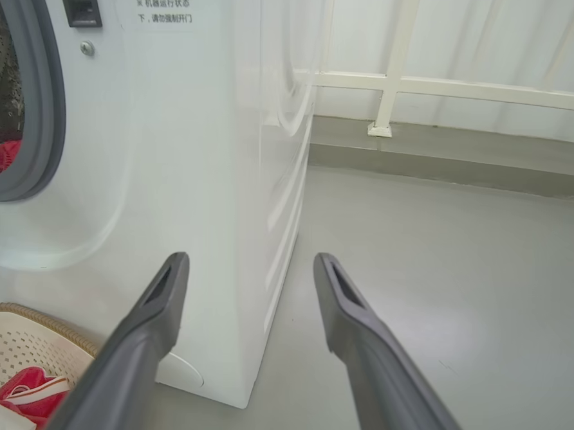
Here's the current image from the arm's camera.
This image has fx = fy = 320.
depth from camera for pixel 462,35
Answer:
~34.5in
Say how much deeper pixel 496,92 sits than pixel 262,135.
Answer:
~26.2in
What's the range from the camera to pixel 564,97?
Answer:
~34.7in
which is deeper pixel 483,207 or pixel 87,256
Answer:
Pixel 483,207
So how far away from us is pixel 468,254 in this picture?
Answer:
~27.9in
